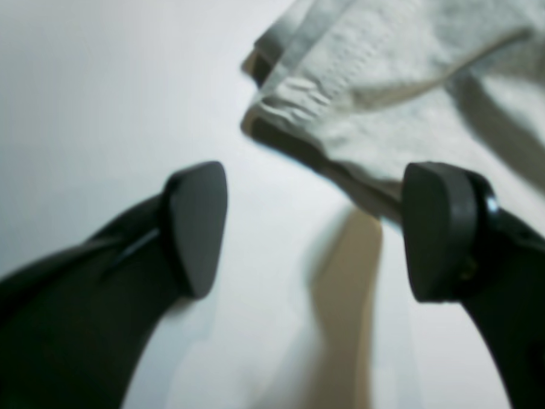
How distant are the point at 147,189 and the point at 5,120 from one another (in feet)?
0.165

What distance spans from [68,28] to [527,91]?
0.196 meters

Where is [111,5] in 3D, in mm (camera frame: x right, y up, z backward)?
(-60, 75, -131)

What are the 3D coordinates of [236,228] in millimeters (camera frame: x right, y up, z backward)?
(-14, -9, -130)

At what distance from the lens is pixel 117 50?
0.427 feet

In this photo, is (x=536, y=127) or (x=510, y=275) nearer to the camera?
(x=510, y=275)

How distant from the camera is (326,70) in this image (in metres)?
0.125

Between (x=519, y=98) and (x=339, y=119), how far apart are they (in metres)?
0.090

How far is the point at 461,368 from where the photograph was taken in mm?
138

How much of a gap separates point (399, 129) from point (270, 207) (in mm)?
67

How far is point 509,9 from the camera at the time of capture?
12.8 cm

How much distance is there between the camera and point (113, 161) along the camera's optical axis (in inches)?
4.97

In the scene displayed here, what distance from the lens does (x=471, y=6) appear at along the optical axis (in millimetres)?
130

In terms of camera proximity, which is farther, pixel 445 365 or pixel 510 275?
pixel 445 365

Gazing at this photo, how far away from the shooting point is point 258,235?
0.131 metres

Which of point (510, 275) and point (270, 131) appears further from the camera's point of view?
point (270, 131)

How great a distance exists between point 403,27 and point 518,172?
82mm

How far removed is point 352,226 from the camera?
0.449 ft

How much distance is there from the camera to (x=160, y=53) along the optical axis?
0.433 ft

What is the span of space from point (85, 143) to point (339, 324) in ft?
0.383

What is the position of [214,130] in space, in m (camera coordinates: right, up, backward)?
(-0.022, 0.029, -0.132)
